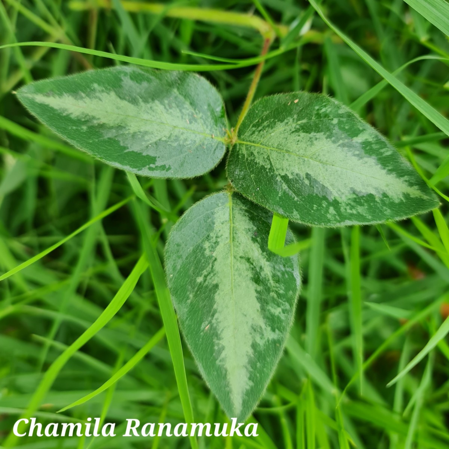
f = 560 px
### In this image, is the green leaflet located at (232, 296) narrower than 6cm?
Yes

### I'm curious how wide the green grass blade located at (356, 301) is. Reply in plain English.
0.3cm, roughly.

### How long is the leaf midrib located at (233, 294), as best you can tell? Reply in plain English.
Somewhere around 5.3cm.

### What distance is there between the green grass blade located at (356, 301) and the leaf midrib located at (233, 294)? Reply in plain English.
~5.8cm

### length the green leaflet located at (232, 296) please
Reply in plain English.
5.4cm.

### Width across the plant stem located at (251, 89), please. Reply in plain English.
Somewhere near 0.2cm.

